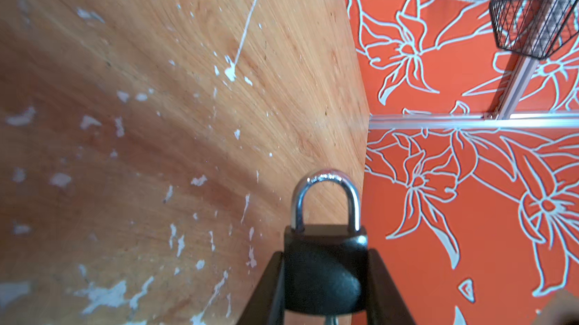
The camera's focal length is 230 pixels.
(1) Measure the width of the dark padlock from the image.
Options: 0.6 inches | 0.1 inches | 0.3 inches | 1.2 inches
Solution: 1.2 inches
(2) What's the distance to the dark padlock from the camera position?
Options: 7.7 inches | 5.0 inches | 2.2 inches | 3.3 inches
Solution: 3.3 inches
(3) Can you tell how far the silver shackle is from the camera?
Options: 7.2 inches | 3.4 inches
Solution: 3.4 inches
